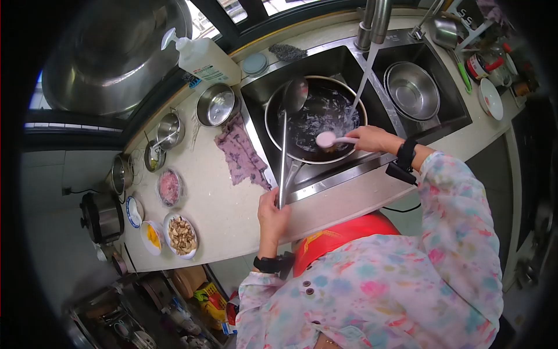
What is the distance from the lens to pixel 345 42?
403 mm

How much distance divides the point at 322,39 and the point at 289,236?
1.963 ft

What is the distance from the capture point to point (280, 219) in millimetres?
389

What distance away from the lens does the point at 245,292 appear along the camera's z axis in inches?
13.24

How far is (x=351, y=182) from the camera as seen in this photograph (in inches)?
17.41

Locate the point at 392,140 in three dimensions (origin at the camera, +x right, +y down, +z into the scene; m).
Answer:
(0.196, -0.081, 0.304)

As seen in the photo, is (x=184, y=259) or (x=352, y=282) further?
(x=184, y=259)

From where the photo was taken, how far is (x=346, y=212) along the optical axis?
0.450m

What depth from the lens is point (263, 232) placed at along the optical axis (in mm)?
382

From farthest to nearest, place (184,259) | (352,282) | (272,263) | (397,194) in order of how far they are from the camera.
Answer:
(184,259) → (397,194) → (272,263) → (352,282)

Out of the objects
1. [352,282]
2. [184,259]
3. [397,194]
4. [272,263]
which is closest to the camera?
[352,282]

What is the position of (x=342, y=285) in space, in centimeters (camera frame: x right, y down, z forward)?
(6.5, 13.4, 19.7)

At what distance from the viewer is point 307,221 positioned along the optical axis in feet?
1.523

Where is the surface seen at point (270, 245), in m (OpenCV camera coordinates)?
(-0.047, 0.139, 0.370)

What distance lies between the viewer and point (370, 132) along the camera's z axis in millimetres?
352

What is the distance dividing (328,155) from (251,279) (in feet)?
1.409

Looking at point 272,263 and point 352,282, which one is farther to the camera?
point 272,263

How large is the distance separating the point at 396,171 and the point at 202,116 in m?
0.536

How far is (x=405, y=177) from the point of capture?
1.031 feet

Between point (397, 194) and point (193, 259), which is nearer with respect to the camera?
point (397, 194)

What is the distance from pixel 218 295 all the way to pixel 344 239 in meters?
1.606

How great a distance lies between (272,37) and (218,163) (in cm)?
42.3

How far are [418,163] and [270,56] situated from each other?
1.628 ft
